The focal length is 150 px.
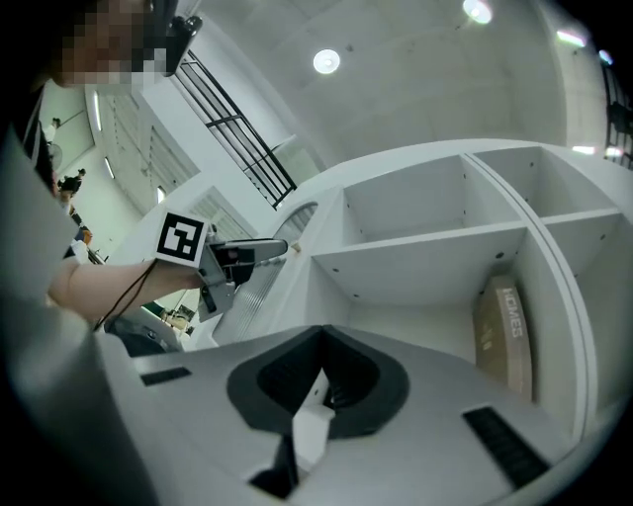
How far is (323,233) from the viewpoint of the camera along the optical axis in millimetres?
378

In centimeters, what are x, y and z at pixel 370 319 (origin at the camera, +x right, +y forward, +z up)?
(13.8, 39.0, -19.2)

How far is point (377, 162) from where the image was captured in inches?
51.12

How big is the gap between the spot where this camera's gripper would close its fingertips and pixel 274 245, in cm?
16.7

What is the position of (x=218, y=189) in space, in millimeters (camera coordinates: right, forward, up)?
(-1131, 1378, 687)

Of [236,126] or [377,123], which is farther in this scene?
[377,123]

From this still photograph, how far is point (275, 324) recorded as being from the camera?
0.234m

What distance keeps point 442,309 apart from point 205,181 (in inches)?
79.60

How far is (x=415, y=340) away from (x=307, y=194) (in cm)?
177.6

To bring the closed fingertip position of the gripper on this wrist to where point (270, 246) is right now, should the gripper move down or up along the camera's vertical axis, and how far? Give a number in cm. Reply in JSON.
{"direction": "up", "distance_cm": 6.2}

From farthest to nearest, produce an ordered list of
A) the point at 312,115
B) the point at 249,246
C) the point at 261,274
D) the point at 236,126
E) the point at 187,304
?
the point at 187,304, the point at 312,115, the point at 236,126, the point at 261,274, the point at 249,246

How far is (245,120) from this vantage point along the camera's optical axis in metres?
1.807

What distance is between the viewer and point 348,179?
4.449 feet

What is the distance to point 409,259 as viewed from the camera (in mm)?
237

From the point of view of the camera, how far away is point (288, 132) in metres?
2.909

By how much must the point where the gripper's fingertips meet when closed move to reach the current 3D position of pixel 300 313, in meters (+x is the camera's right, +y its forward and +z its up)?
(-0.035, 0.172, -0.068)

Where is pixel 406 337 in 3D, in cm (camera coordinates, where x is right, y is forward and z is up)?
(20.8, 31.0, -21.1)

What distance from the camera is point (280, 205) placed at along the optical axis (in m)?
2.299

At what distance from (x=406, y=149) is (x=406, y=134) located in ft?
10.150

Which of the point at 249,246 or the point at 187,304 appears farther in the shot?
the point at 187,304

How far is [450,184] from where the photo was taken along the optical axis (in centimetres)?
35.2

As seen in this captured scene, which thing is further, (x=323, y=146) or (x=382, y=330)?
(x=323, y=146)

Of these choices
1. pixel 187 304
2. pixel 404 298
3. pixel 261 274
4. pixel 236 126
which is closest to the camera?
pixel 404 298

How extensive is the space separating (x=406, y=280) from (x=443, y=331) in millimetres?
172

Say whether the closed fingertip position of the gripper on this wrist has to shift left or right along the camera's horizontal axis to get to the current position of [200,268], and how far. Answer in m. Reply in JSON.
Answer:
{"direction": "left", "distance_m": 0.153}

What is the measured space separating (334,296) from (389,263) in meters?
0.175

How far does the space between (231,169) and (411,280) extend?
79.86 inches
